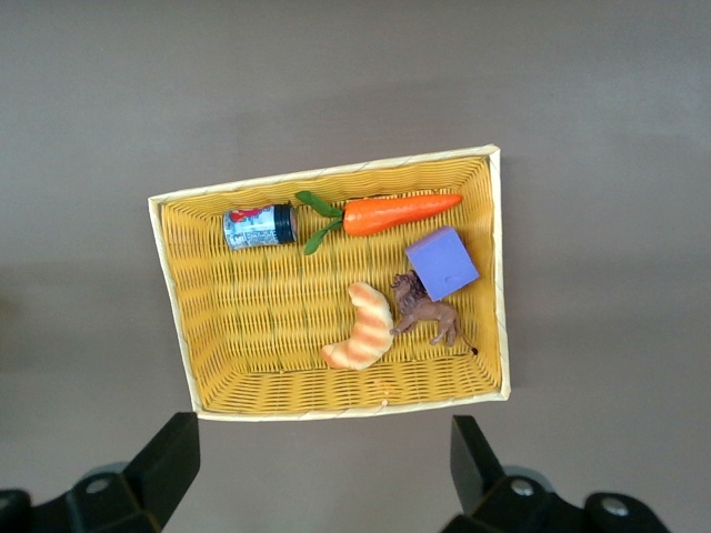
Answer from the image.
the small labelled bottle located at (268, 227) forward offset from fingertips along the tool axis (cm): 34.1
offset from gripper axis to the toy carrot located at (369, 215) (cm; positive means right and down): 2.7, -8.1
measured fingertip distance to the yellow basket located at (258, 311) (cm): 41.9
tool tip to the purple cube located at (440, 260) (cm): 34.3
camera depth of the toy carrot located at (369, 215) (cm): 49.7
Tool tip up/down in camera frame to the small labelled bottle located at (268, 227): up
forward fingertip travel left to the striped croissant toy located at (371, 339) (cm): 35.6
